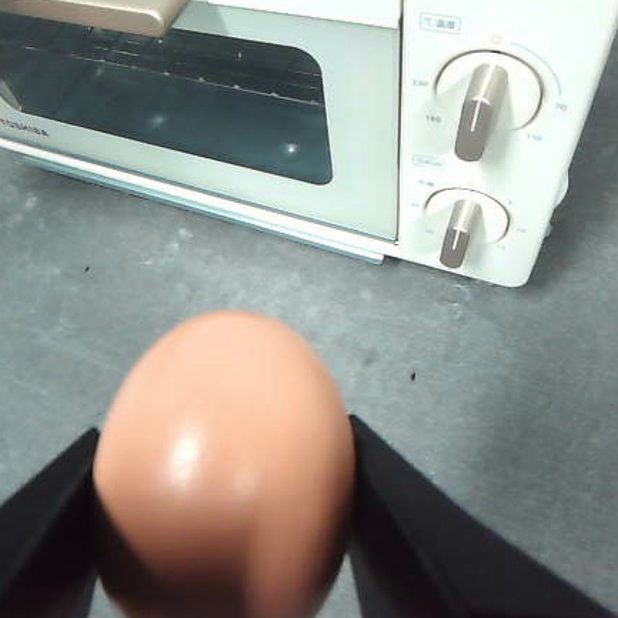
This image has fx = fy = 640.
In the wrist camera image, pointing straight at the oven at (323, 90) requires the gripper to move up.
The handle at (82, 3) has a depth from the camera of 9.8 inches.
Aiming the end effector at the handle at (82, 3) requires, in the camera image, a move up.
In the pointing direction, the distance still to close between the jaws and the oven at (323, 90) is 7.3 inches.
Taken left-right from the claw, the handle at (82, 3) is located 2.1 inches left.
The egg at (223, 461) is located 1.4 inches from the end effector's fingertips.
